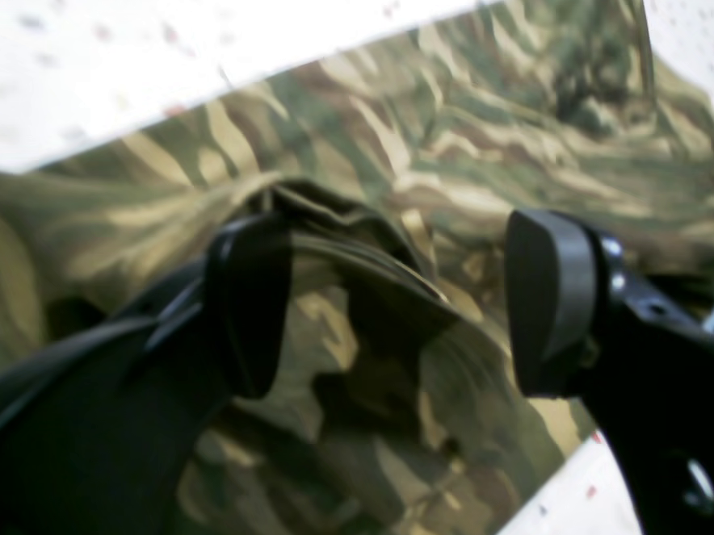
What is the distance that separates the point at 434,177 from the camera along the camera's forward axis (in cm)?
21.7

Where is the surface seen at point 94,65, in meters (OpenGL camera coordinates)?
(-0.104, 0.081, -0.190)

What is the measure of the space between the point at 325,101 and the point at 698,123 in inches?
10.34

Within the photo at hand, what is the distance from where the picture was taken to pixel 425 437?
172mm

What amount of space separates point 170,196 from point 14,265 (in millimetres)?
54

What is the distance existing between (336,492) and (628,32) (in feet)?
1.131

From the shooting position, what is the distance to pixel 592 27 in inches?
11.08

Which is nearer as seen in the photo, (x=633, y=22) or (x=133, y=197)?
(x=133, y=197)

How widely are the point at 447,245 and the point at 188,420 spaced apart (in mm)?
141

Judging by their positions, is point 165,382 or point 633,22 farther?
point 633,22

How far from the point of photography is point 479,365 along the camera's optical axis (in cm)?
17.6

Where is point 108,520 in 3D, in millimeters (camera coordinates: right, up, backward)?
(-36, -37, -67)

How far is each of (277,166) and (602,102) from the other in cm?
21.9

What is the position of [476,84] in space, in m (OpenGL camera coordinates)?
(0.068, 0.104, -0.244)

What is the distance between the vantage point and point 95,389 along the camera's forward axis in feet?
0.212

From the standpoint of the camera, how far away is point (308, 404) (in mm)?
164

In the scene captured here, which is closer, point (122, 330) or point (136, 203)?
point (122, 330)

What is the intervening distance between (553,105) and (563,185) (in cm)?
5.6

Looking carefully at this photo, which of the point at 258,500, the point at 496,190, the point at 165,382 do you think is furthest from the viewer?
the point at 496,190

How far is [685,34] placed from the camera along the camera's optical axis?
0.317 meters

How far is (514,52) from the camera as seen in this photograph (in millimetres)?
259

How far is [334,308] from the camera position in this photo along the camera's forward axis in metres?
0.175

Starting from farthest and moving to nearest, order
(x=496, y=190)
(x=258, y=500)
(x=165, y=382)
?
(x=496, y=190) → (x=258, y=500) → (x=165, y=382)
